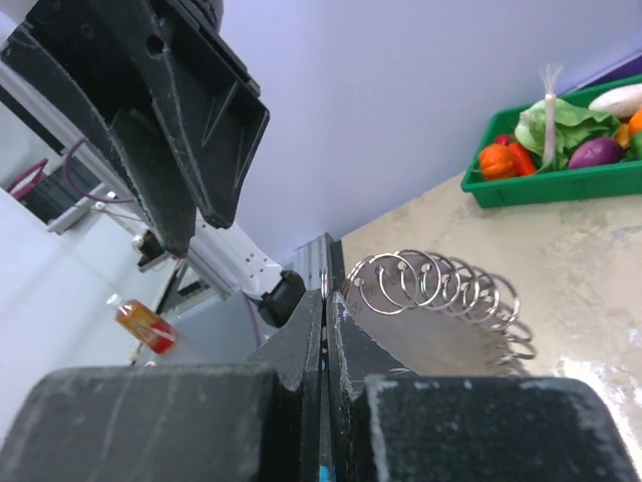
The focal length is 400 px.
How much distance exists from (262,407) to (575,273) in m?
0.598

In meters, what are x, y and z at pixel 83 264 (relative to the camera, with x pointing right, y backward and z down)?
(-1.756, -2.799, 0.126)

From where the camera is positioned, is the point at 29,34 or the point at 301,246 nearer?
the point at 29,34

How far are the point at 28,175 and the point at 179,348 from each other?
8.647 ft

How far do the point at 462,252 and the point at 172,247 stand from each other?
0.584 metres

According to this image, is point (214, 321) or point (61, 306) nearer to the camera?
point (214, 321)

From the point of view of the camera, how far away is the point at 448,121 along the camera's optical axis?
82.0cm

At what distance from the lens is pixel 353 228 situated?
0.961 metres

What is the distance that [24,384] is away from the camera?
2.083 metres

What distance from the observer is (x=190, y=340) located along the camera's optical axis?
3.166 feet

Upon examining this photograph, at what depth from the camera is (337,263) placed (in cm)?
86.5

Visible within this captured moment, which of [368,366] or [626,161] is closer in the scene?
[368,366]

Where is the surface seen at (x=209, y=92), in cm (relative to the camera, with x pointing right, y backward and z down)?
(-6.0, -19.8, -7.8)

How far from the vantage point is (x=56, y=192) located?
2799 mm

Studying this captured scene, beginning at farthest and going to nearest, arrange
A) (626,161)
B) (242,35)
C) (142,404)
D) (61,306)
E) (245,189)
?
1. (61,306)
2. (245,189)
3. (242,35)
4. (626,161)
5. (142,404)

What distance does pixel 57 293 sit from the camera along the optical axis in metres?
2.505

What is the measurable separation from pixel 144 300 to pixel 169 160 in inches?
130.95

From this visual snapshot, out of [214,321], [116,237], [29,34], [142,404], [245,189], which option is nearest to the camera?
[142,404]

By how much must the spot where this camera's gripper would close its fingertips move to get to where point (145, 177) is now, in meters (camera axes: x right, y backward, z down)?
(-0.083, -0.031, -0.050)

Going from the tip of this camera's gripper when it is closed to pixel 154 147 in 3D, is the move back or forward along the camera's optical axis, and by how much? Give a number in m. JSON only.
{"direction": "forward", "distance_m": 0.045}

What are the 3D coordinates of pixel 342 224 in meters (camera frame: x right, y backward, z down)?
(0.033, -0.954, -0.054)

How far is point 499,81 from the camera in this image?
0.779 meters

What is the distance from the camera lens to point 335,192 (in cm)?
90.5

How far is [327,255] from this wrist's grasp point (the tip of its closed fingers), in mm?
753

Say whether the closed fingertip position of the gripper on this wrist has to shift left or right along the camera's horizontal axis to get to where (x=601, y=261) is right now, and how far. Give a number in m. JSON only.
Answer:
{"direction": "right", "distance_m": 0.363}

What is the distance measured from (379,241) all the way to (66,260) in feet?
8.715

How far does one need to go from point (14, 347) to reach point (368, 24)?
8.099 feet
